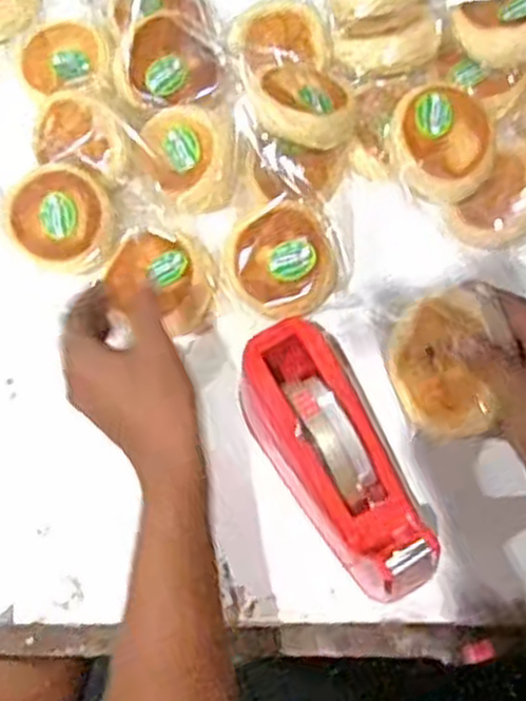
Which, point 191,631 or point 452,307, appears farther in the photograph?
point 452,307

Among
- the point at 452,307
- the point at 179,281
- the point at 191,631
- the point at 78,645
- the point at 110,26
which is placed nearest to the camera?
the point at 191,631

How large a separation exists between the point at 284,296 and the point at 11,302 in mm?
237

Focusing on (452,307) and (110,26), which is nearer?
(452,307)

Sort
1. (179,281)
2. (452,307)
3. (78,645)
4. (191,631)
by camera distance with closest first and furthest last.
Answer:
(191,631) → (452,307) → (78,645) → (179,281)

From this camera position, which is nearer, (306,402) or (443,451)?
(306,402)

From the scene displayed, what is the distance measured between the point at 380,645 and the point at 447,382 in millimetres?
214

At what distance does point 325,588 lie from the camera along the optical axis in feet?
2.059

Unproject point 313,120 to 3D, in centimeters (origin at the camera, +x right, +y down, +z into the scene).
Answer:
(4.1, -18.4, 66.0)

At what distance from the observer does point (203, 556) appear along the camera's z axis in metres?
0.465

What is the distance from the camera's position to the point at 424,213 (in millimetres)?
687

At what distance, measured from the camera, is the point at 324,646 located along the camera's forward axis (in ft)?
1.985

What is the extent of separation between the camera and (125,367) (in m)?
0.496

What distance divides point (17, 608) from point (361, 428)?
290 millimetres

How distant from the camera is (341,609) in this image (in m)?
0.619

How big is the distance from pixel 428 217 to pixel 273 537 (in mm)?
288

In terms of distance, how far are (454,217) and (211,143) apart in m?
0.210

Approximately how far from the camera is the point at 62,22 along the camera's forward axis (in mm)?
791

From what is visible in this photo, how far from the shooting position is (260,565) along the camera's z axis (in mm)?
635

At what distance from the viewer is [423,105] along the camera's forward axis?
2.203 feet

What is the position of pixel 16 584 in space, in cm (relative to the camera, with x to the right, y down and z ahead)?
(-18.6, 17.6, 63.3)

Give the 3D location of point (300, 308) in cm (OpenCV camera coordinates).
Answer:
(3.0, -3.4, 65.4)

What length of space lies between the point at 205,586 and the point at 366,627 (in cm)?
20.2
